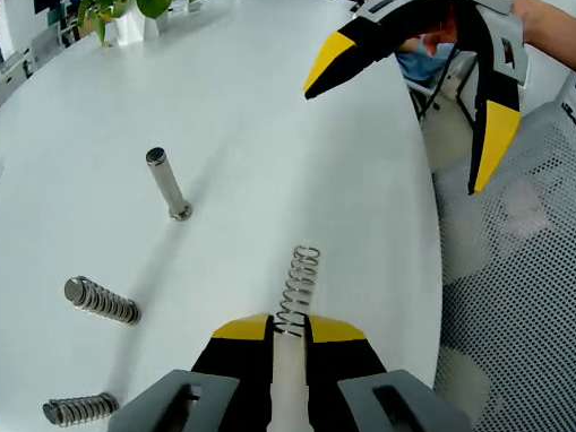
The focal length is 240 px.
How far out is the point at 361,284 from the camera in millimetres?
144

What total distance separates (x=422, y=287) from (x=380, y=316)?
0.041m

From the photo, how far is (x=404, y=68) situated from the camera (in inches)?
29.36

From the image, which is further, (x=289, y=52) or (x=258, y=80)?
(x=289, y=52)

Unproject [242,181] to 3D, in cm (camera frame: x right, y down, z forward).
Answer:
(-3.4, -2.6, 17.5)

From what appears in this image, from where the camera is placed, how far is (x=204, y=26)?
0.395m

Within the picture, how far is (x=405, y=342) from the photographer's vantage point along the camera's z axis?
126 mm

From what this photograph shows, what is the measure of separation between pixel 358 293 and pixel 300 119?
167mm

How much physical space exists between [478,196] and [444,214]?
39 mm

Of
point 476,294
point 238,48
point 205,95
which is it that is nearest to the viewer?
point 476,294

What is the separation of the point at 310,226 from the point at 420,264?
0.287 feet

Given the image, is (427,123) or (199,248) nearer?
(199,248)

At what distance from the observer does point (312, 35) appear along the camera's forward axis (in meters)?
0.390

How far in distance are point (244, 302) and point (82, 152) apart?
0.230 meters

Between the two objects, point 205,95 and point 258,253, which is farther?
point 205,95

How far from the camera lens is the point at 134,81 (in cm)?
24.9

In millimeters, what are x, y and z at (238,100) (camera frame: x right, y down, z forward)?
(-52, -123, 230)

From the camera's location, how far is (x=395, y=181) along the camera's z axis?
0.637ft

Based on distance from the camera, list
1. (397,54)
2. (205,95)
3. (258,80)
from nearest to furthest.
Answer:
(205,95), (258,80), (397,54)

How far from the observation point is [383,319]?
13.3 cm

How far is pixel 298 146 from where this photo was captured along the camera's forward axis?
20.1 centimetres

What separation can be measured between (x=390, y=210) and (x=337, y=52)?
122 mm

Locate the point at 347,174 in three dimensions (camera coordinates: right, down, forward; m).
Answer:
(0.049, -0.034, 0.191)
